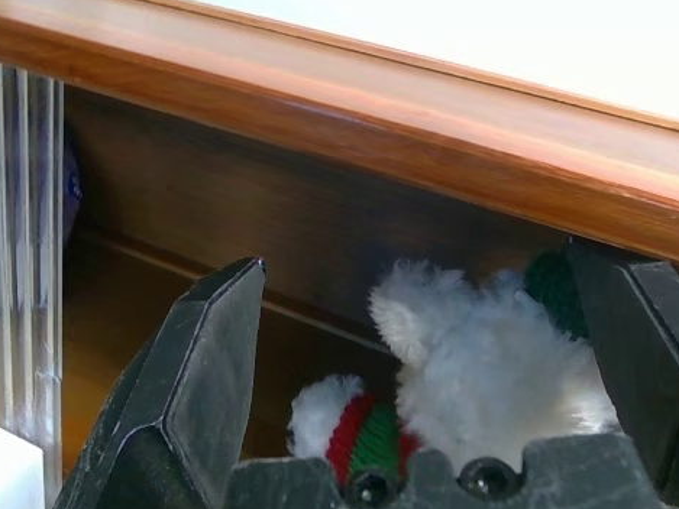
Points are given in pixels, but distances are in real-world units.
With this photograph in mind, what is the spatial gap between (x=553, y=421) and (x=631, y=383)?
5.6cm

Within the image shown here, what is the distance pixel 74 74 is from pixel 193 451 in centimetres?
9.7

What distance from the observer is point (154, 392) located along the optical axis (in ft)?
0.242

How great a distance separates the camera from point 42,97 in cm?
15.5

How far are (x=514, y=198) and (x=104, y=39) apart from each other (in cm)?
10.0

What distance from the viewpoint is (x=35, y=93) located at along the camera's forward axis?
15.5 cm

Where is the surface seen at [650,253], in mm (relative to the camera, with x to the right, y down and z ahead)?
(56, 0, 99)

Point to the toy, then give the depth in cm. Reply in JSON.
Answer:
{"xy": [497, 379], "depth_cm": 14.8}

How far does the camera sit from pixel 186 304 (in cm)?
9.2

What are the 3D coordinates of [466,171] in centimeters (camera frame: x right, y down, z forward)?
(2.5, -1.6, 10.7)

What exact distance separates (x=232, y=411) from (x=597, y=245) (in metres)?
0.069

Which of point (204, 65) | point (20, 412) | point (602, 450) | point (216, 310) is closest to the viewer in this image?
point (602, 450)

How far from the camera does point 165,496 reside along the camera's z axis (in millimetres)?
72

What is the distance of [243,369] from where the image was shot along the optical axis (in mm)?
99

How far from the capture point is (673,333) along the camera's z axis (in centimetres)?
7.5

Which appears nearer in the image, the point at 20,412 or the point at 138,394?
the point at 138,394

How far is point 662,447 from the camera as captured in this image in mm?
77

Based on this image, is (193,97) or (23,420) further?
(23,420)
